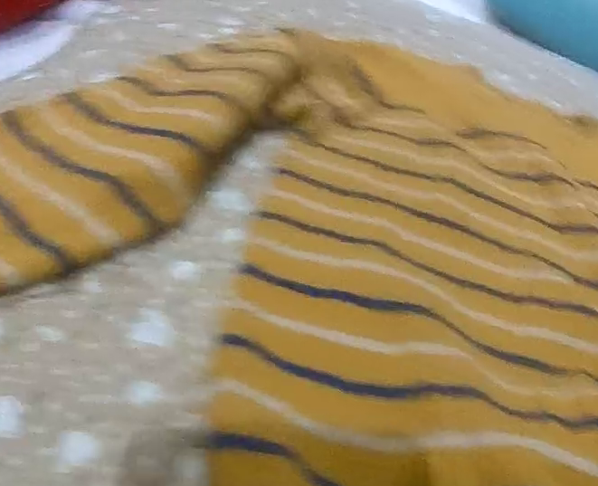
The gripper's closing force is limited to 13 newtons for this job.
How far does the camera sit from the point at [349, 349] in meters? No need to be exact. about 0.19 m
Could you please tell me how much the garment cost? I can't tell its price from the photo.
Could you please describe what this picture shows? A slightly blurry view of a mustard-yellow long-sleeved garment with dark and pale stripes, spread out on a beige fabric with white spots.
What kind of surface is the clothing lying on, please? Beige fabric with white spots
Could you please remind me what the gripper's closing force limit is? 13 newtons
